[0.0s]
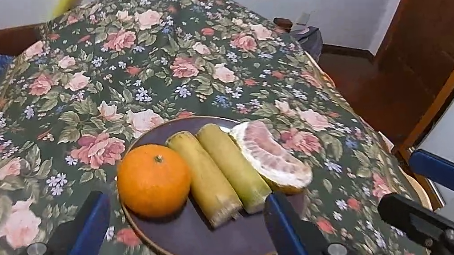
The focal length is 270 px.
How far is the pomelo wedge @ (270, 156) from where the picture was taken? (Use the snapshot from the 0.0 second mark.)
28.7 cm.
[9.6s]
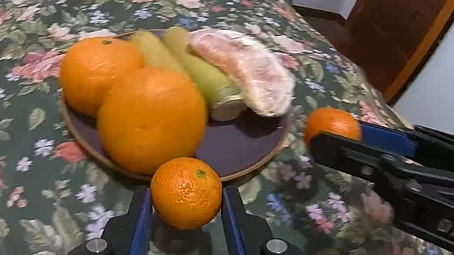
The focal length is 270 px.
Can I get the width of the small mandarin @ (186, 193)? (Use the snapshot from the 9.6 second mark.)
About 3.1 cm, judging by the image.
